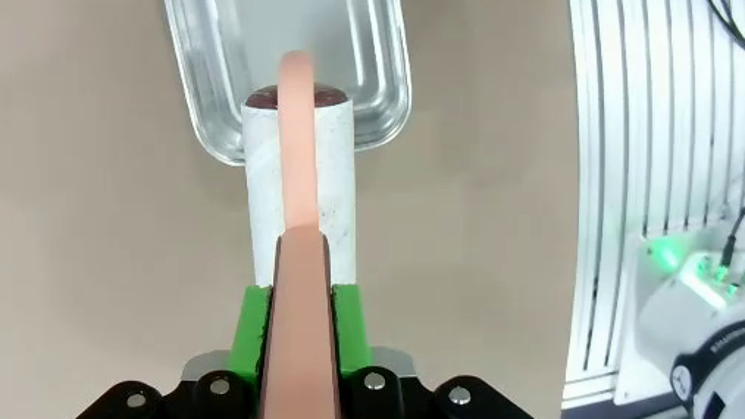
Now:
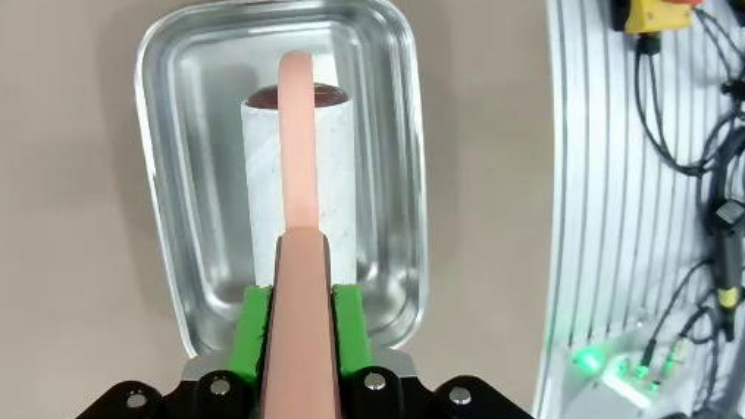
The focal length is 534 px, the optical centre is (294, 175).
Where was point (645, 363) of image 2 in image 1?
[725, 264]
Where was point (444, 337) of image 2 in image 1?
[466, 165]
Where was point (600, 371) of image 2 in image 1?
[678, 268]
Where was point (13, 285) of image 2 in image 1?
[79, 109]
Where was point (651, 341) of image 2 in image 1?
[730, 240]
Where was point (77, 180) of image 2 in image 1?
[128, 14]
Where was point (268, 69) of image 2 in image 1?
out of view
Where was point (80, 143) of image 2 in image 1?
out of view
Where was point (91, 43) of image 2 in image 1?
out of view
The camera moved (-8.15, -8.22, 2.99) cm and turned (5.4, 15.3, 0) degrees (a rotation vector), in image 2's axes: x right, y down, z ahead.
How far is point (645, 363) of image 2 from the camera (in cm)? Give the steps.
Same point in image 1: (725, 264)
Lens distortion: too large to triangulate
Depth ≈ 52.5 cm
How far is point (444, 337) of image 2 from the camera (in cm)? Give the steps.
Same point in image 1: (466, 165)
Lens distortion: too large to triangulate
Depth ≈ 34.3 cm
